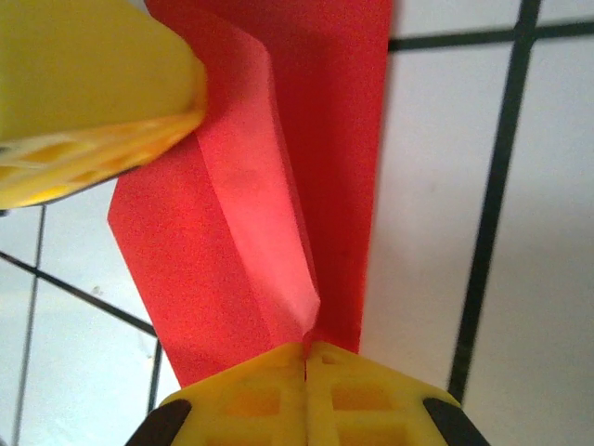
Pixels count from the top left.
My hand camera: how far up or down to the red paper at column 207, row 227 from my aim? A rough figure will do. Answer: From the hand camera's perspective, the red paper at column 207, row 227 is offset from the gripper centerline by 2 cm up.
Please tell me the depth of the red paper at column 207, row 227 as seen from the camera. A rough figure will do. Answer: From the viewpoint of this photo, the red paper at column 207, row 227 is 12 cm away.
In order to align with the red paper at column 207, row 227, should the arm translate left or right? Answer: With the gripper as reference, the red paper at column 207, row 227 sits to the left.
